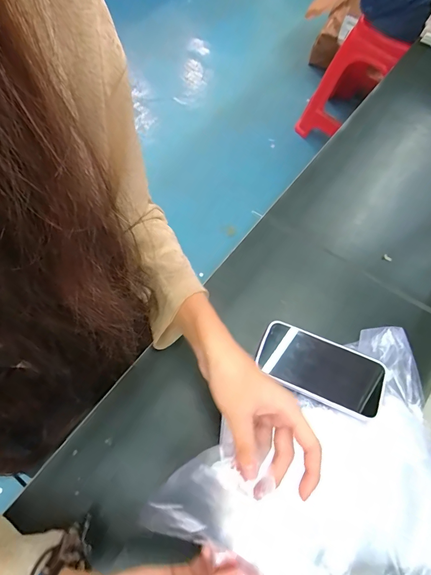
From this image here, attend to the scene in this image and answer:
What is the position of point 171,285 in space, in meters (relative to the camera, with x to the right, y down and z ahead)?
(-0.047, -0.002, 0.346)

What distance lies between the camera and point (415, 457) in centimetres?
36.0

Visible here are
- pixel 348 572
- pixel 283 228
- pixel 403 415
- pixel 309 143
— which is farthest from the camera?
pixel 309 143

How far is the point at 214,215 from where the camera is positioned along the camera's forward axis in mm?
1577

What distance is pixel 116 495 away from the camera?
367 millimetres

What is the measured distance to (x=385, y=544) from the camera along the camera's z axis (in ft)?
1.106

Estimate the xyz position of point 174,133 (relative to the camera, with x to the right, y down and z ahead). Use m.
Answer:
(-0.219, -0.812, 1.737)

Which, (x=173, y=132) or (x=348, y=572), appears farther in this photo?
(x=173, y=132)

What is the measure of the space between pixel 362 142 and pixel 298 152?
1075mm

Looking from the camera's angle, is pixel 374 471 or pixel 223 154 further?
pixel 223 154

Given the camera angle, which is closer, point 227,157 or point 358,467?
point 358,467

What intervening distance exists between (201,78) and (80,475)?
74.83 inches

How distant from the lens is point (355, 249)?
510 mm

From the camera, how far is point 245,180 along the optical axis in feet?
5.137

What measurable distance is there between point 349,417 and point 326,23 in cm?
183.8

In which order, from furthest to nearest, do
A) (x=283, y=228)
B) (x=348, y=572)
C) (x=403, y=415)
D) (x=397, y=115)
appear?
(x=397, y=115), (x=283, y=228), (x=403, y=415), (x=348, y=572)

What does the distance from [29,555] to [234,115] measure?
6.264 feet

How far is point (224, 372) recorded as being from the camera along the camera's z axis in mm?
295

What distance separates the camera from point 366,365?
416 millimetres

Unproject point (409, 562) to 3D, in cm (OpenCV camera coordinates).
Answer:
(18.2, 26.1, 32.5)

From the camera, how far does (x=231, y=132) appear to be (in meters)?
1.715

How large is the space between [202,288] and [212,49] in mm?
2230

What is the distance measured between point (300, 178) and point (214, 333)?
0.368 metres
